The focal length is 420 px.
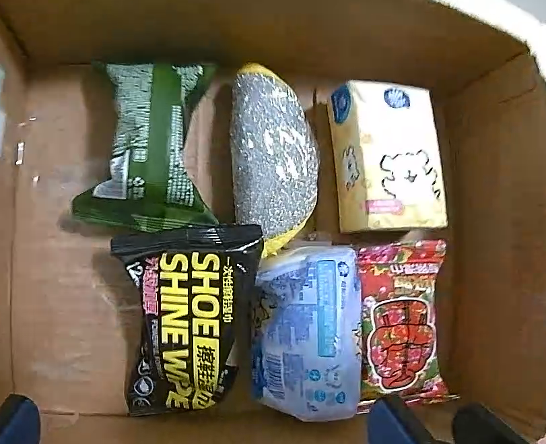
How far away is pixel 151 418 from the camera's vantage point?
0.749ft

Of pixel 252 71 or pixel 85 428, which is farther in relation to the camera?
pixel 252 71

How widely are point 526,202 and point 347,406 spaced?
166mm

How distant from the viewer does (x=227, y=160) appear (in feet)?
0.863

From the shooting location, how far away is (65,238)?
0.801 feet

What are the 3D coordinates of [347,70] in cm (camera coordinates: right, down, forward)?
(5.6, -10.8, 27.6)

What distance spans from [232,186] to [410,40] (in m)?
0.155

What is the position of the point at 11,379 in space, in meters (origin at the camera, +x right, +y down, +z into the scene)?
(-0.173, 0.103, 0.218)

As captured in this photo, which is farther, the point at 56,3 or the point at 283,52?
the point at 283,52

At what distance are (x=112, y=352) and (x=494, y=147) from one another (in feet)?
0.951

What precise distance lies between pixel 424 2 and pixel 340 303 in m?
0.182

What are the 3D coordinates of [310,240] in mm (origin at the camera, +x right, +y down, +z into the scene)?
(25, 12, 266)

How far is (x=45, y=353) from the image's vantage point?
230 mm

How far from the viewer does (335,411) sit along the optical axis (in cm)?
21.1

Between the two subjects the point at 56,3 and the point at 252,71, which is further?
the point at 252,71

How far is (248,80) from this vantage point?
0.249m

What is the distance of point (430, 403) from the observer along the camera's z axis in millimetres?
251

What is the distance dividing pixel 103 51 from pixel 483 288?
0.978ft

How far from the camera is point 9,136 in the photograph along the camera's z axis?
22.5cm

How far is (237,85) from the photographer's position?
0.829ft

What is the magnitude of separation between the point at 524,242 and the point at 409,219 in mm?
79
